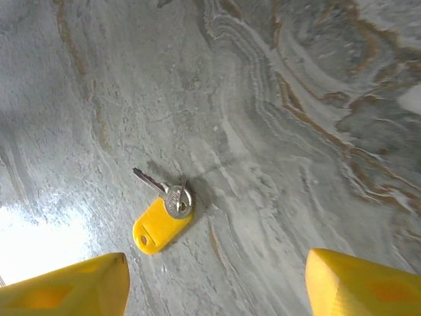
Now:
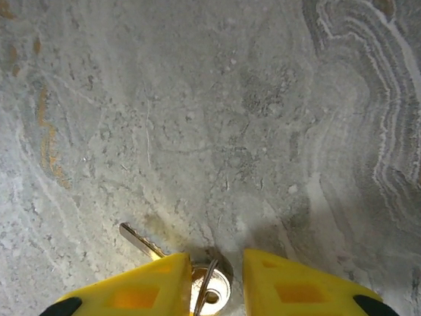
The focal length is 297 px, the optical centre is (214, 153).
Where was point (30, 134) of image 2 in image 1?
[95, 129]
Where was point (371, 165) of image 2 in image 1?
[253, 102]
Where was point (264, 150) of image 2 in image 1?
[196, 108]
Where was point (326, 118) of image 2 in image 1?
[223, 82]
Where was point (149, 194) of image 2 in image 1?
[147, 148]
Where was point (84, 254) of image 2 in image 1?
[122, 193]
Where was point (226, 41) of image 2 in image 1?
[169, 56]
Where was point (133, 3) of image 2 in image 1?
[129, 51]
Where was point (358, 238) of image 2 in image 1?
[259, 152]
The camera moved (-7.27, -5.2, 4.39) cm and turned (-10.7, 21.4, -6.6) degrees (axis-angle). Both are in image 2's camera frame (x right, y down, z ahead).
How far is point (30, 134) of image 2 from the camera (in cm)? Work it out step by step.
Match in image 1: (95, 129)
Lens distortion: small
Corrected for the turn = (95, 129) rotated by (10.7, -21.4, 6.6) degrees = (-66, 30)
Disparity in y = 30 - 134 = -104 px
Pixels from centre = 30 - 153 = -123 px
Depth = (focal length * move down - pixels from centre * move ahead) / disparity = (297 * (-5.2) - (-123) * 4.39) / (-104) = (-1544.4 - (-539.97)) / (-104) = -1004.43 / (-104) = 9.7 cm
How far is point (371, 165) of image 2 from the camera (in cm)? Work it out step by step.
Match in image 1: (253, 102)
Lens distortion: small
Corrected for the turn = (253, 102) rotated by (10.7, -21.4, 6.6) degrees = (149, 39)
Disparity in x = 149 - 371 = -222 px
Pixels from centre = 149 - 214 = -65 px
Depth = (focal length * move right - pixels from centre * move ahead) / disparity = (297 * (-7.27) - (-65) * 4.39) / (-222) = (-2159.19 - (-285.35)) / (-222) = -1873.84 / (-222) = 8.4 cm
